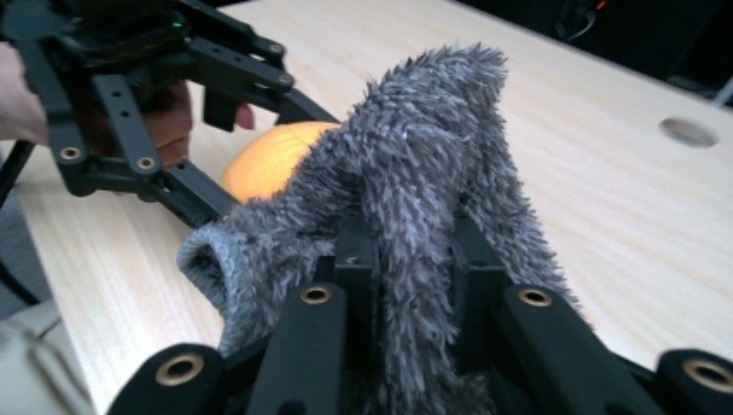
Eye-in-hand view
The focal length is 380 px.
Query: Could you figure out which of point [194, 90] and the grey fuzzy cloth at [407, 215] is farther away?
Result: Point [194, 90]
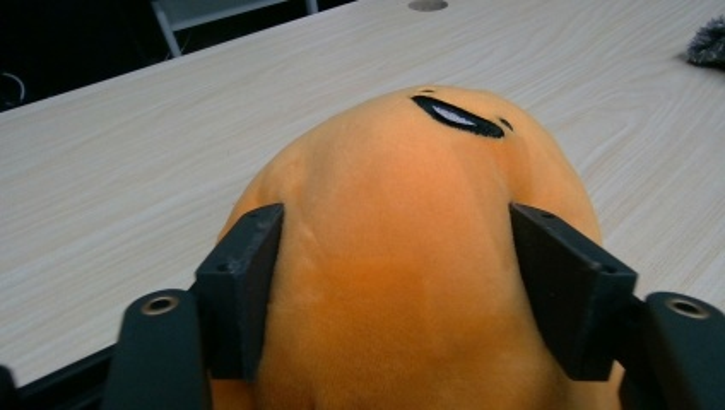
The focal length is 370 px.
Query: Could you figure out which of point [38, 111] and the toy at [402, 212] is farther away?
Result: Point [38, 111]
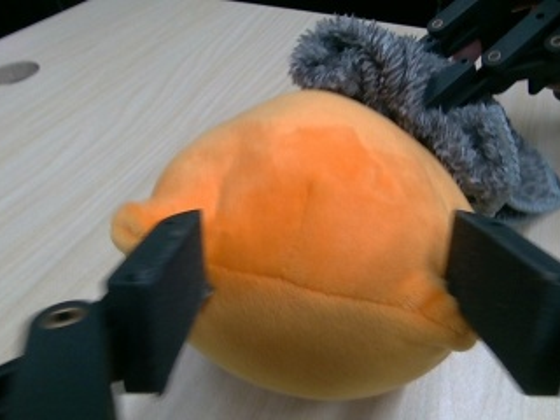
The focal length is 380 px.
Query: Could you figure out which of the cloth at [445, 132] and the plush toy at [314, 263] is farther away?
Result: The cloth
